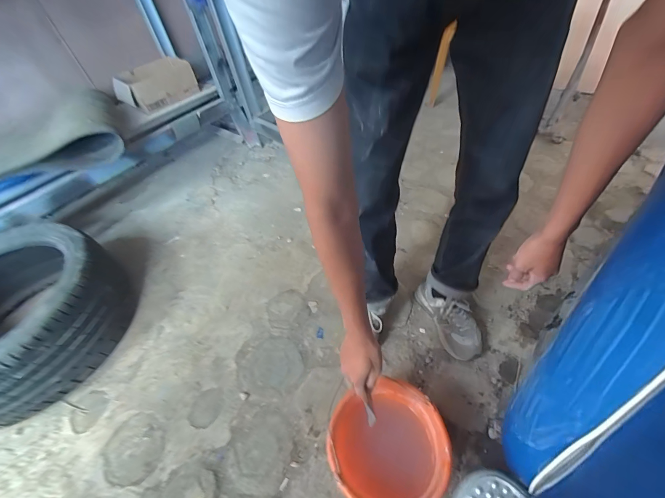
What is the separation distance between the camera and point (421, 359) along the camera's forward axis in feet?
2.907

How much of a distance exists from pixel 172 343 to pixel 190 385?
0.646ft

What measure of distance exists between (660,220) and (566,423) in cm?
27.8

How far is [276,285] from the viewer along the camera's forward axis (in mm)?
1108

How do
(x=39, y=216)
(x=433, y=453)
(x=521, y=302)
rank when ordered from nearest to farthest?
1. (x=433, y=453)
2. (x=521, y=302)
3. (x=39, y=216)

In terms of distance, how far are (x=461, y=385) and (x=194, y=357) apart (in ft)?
2.646

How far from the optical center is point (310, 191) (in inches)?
13.78

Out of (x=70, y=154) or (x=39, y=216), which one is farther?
(x=39, y=216)

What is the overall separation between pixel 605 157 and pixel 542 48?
0.236m

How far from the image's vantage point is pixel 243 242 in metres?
1.276

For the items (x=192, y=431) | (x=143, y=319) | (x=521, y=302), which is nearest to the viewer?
(x=192, y=431)

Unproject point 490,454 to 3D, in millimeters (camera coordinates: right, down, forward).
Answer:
(375, 486, 709)

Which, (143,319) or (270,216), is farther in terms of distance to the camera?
(270,216)

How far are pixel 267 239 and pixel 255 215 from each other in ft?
0.554

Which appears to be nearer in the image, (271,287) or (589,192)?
(589,192)

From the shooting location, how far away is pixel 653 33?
0.289 m

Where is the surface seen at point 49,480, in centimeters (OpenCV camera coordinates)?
(-72.0, 59.0, 76.2)

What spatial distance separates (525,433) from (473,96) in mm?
589

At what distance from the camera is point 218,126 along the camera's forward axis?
1.713m

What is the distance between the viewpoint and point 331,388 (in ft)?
2.713

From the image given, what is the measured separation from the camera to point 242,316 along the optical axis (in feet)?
3.411

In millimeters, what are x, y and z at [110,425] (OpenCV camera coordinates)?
(-620, 494, 836)

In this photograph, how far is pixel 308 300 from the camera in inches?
41.42
